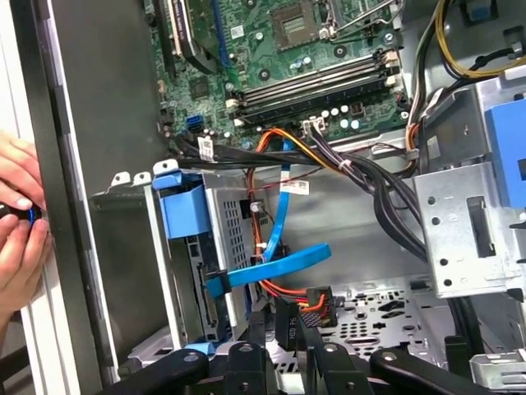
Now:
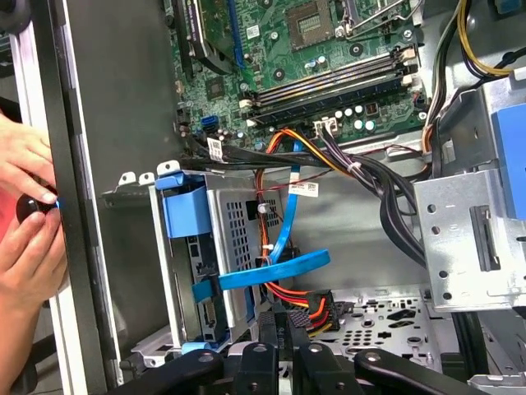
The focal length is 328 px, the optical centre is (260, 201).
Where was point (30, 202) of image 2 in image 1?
[1, 206]
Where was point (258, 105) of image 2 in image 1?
[244, 105]
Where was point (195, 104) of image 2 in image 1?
[178, 103]
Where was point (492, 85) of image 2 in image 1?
[483, 85]
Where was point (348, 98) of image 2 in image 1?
[334, 98]
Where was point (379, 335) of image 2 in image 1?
[374, 326]
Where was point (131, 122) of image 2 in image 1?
[117, 121]
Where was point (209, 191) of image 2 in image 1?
[208, 190]
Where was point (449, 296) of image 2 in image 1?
[449, 283]
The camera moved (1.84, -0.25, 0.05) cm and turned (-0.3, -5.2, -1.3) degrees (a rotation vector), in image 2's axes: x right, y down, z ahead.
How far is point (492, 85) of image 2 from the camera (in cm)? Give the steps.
Same point in image 1: (483, 85)
Lens distortion: small
Without the rotation = (483, 85) rotated by (0.3, 5.2, 1.3) degrees = (533, 81)
Parallax in x = 533 − 492 = 41 px
Pixels from centre = 533 − 260 = 273 px
Depth = (focal length × move right − pixels from centre × move ahead) ÷ parallax = (328 × 1.84 − 273 × 0.05) ÷ 41 = (603.52 − 13.65) ÷ 41 = 589.87 ÷ 41 = 14.4 cm
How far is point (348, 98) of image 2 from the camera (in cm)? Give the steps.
Same point in image 1: (334, 98)
Lens distortion: small
Without the rotation = (334, 98) rotated by (0.3, 5.2, 1.3) degrees = (369, 96)
Parallax in x = 369 − 348 = 21 px
Pixels from centre = 369 − 260 = 109 px
Depth = (focal length × move right − pixels from centre × move ahead) ÷ parallax = (328 × 1.84 − 109 × 0.05) ÷ 21 = (603.52 − 5.45) ÷ 21 = 598.07 ÷ 21 = 28.5 cm
